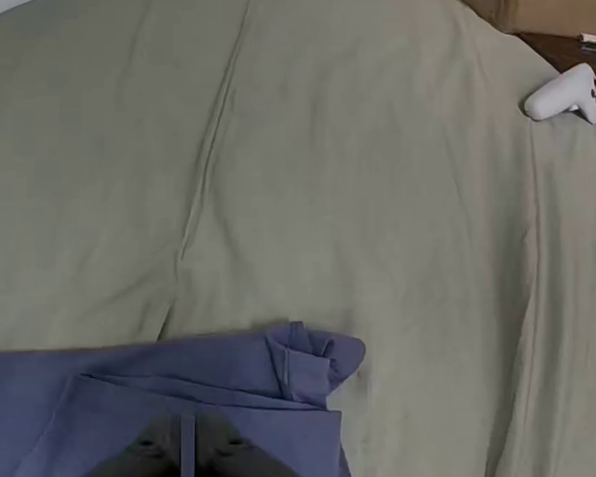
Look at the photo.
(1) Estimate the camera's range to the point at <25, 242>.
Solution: Its depth is about 300 millimeters.
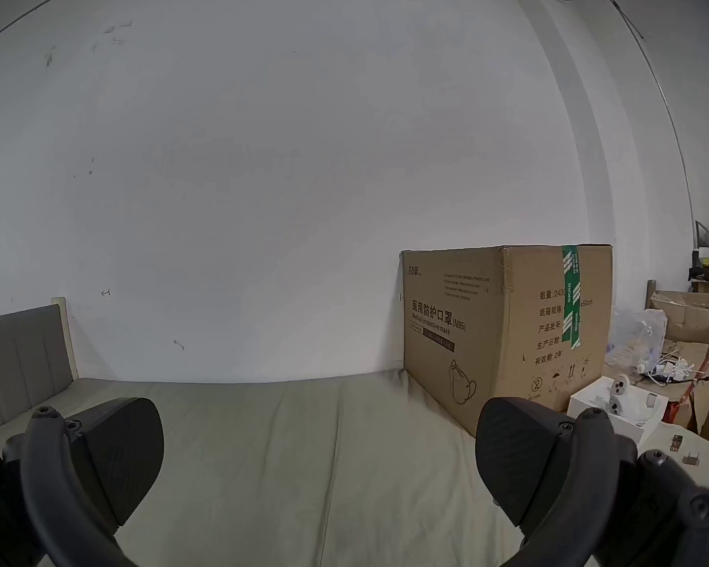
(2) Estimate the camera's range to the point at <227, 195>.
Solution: Its depth is about 985 millimeters.
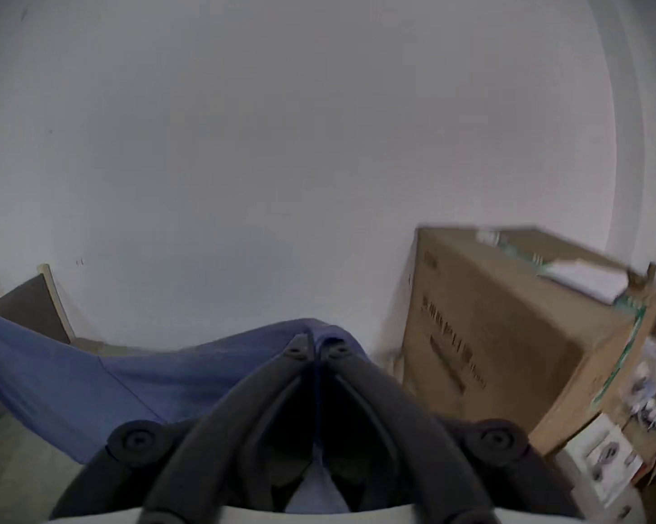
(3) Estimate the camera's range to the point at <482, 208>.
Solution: Its depth is about 776 millimeters.
